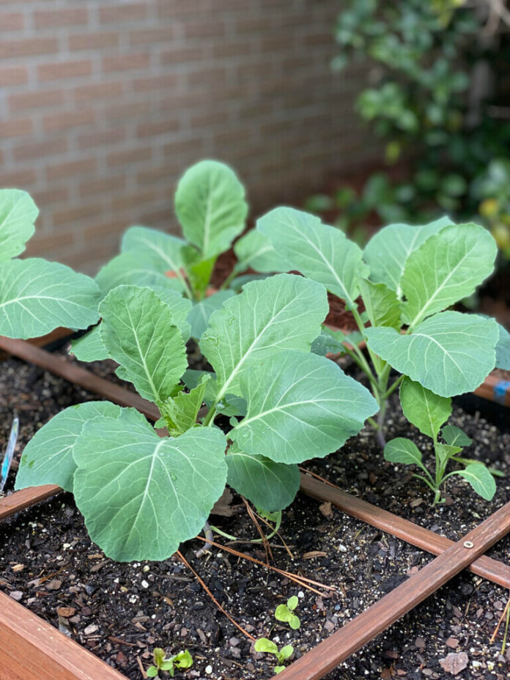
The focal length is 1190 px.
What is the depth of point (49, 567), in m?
1.889
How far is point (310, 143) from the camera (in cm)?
552.8
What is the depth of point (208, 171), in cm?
244.8
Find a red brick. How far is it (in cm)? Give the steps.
Pixel: (36, 100)
Edges: (9, 103), (63, 96)
Apparent span = sqrt((63 - 9)^2 + (103 - 96)^2) = 54 px
Real span ≈ 19.0 cm
Distance from the camera = focal length * real span / apparent span = 1190 * 19.0 / 54 = 418.7 cm
